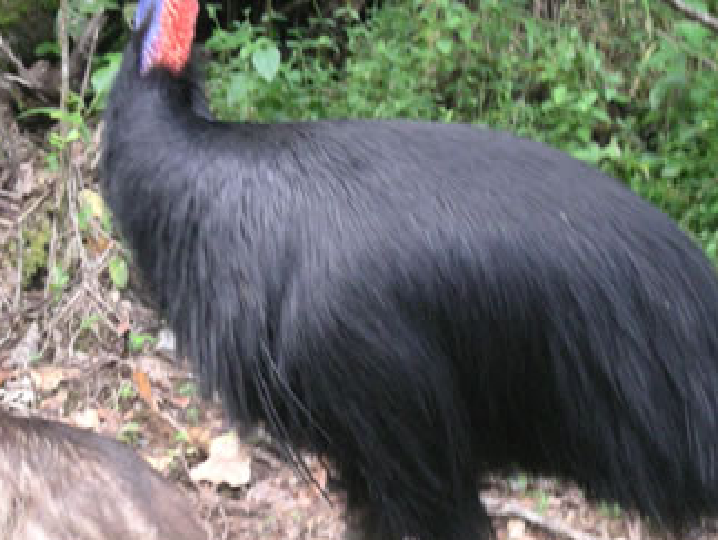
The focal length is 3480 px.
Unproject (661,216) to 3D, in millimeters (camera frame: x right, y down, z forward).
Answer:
(599, -106, 6912)

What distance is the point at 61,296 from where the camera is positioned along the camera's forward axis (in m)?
10.5

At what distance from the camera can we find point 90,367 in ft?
33.2

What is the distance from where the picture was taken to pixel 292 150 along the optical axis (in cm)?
679

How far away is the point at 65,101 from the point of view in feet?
34.9

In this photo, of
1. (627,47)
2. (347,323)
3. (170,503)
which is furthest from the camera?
(627,47)

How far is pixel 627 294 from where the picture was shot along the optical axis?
6527 mm

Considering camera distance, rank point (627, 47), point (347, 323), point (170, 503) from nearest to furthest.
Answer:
point (347, 323) → point (170, 503) → point (627, 47)

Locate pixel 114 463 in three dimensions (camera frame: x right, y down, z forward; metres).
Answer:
(-0.56, 0.44, 7.90)

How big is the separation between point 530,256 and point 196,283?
0.69 metres

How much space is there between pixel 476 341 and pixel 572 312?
7.3 inches

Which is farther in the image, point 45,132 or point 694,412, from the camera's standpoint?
point 45,132

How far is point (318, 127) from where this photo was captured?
7.00m

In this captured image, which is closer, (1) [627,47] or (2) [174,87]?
(2) [174,87]

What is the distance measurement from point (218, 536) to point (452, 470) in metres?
2.54

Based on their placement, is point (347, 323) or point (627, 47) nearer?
point (347, 323)

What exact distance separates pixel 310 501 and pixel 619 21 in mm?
2492

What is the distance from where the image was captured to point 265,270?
6.48 m

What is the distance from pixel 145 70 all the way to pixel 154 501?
3.57 feet

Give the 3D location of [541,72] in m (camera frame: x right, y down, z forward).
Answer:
(0.56, -0.61, 10.81)

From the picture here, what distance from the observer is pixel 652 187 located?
10342mm

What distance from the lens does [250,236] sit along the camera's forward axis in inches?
257

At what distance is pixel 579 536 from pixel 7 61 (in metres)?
4.00
